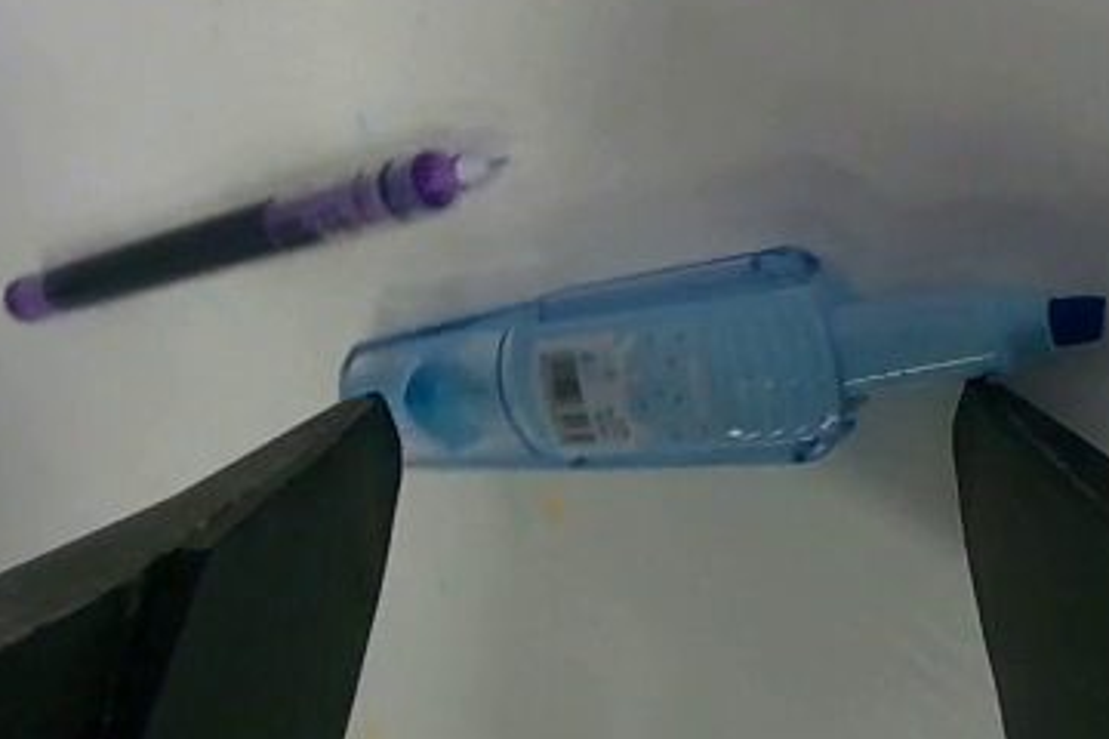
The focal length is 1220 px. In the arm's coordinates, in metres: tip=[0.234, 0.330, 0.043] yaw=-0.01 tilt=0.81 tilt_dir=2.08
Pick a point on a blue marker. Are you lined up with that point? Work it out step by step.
Blue marker: pixel (734, 358)
Going straight down, the gripper lands at: (685, 413)
Offset right in the image ≈ 0.006 m
Offset up in the image ≈ 0.008 m
Image right, in the arm's axes = (cos(yaw), sin(yaw)) = (cos(-0.01), sin(-0.01)) = (1.000, -0.010)
Image up, in the arm's axes = (-sin(yaw), cos(yaw)) = (0.010, 1.000)
Move = offset right × image right + offset up × image up = 0.006 × (1.000, -0.010) + 0.008 × (0.010, 1.000) = (0.006, 0.008) m
Target = tip + move = (0.234, 0.330) + (0.006, 0.008) = (0.240, 0.338) m
Length of the move = √(0.006² + 0.008²) = 0.010 m
Lined up (within 0.02 m)? 0.010 < 0.02, so yes
